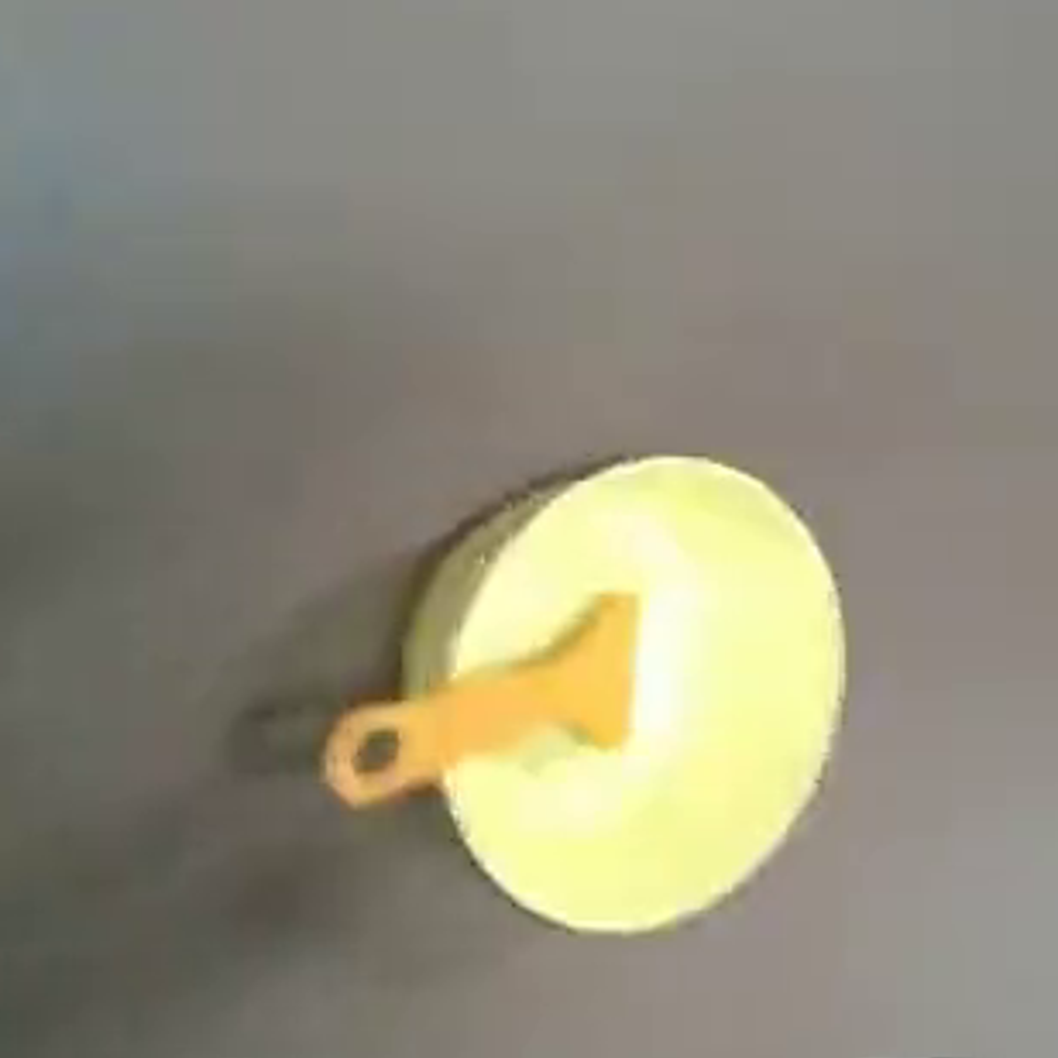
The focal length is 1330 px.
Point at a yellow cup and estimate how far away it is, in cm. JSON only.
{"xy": [647, 699], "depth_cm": 37.5}
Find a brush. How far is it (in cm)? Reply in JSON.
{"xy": [482, 719], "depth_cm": 30.0}
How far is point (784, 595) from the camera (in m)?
0.36
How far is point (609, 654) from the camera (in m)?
0.35
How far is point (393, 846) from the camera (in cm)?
34.3
